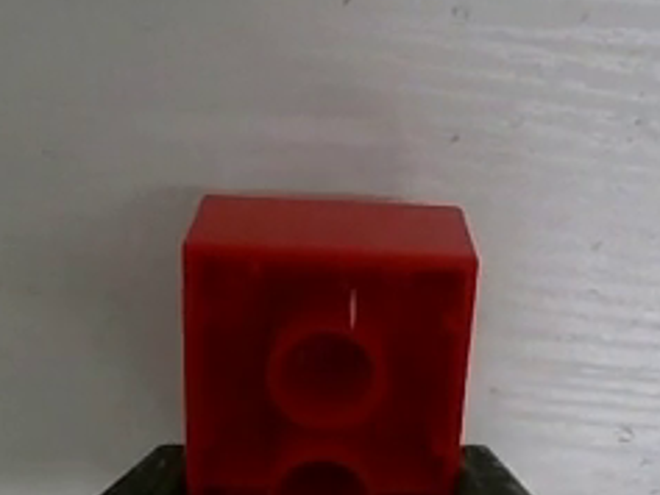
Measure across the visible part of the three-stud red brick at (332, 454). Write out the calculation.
True size ≈ 3.3 cm
Opposite edges: (184, 452), (456, 457)
Size in pixels = √((456 − 184)² + (457 − 452)²) = 272 px
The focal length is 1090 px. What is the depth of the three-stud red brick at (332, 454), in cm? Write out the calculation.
Distance from the camera = focal length × true size ÷ size in pixels = 1090 × 3.3 ÷ 272 = 13.2 cm
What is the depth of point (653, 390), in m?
0.16
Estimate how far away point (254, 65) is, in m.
0.14
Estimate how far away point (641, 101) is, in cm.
14.0
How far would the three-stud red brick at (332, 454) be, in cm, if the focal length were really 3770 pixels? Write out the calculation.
Distance from the camera = focal length × true size ÷ size in pixels = 3770 × 3.3 ÷ 272 = 45.7 cm
